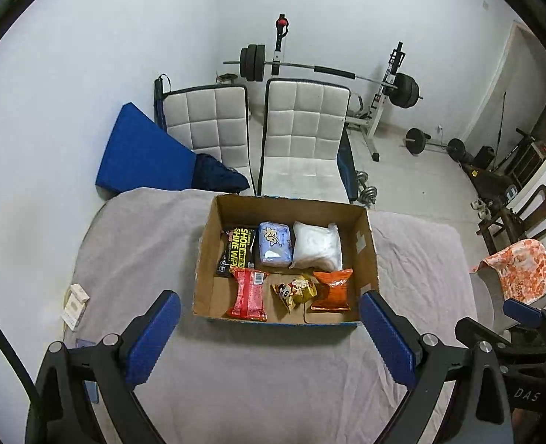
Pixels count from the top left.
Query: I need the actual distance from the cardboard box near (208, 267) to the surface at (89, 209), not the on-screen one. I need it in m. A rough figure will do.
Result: 0.43
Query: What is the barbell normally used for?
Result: Lifting weights for exercise.
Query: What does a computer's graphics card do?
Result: It renders images for the display.
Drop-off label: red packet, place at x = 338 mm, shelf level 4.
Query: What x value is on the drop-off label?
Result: The label gives an x value of 338 mm.
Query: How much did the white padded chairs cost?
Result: Can't tell from the photo.
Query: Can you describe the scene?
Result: An open cardboard box holding several packaged items sits on a table covered with a grey cloth, with black robot arms at the edges of the view. Behind the table are two white padded chairs, and further back there are barbells and a weight rack on a pale floor.
